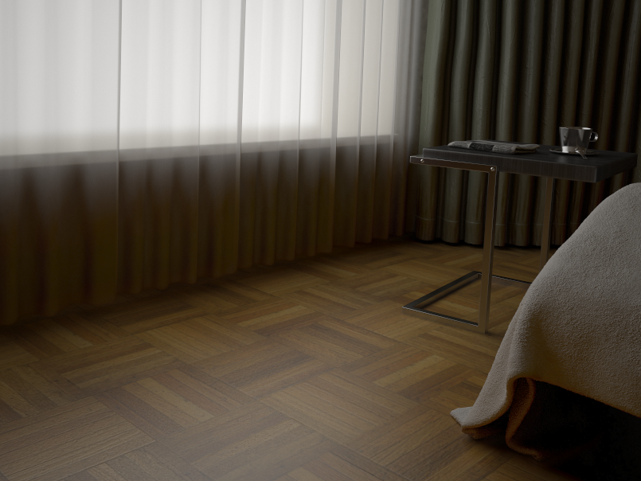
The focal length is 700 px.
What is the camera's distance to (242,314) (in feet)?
7.11

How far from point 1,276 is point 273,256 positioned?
0.95m

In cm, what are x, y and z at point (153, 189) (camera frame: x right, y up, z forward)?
(-52, 16, 218)

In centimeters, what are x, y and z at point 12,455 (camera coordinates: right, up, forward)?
(-57, -40, 138)

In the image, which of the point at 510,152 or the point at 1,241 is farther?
the point at 510,152

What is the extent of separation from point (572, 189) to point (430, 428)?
191cm

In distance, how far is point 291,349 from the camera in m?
1.92

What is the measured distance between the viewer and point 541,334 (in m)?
1.32

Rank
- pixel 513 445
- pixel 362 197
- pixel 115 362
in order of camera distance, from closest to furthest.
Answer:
1. pixel 513 445
2. pixel 115 362
3. pixel 362 197

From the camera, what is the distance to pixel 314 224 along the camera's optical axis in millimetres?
2671

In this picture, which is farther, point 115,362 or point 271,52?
point 271,52

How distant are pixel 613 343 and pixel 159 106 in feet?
4.79

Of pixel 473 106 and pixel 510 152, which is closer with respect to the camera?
pixel 510 152

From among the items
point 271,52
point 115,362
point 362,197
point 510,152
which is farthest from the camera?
point 362,197

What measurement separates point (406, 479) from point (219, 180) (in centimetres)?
125

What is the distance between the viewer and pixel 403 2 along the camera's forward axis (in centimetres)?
287

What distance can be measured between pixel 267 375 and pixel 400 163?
4.89 ft

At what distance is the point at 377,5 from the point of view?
8.90 ft

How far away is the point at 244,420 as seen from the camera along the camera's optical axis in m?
1.54

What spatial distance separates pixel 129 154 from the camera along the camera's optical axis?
82.7 inches

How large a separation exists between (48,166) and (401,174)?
1560 mm

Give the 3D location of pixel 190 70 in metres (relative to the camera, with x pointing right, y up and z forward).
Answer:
(-0.41, 0.53, 2.16)
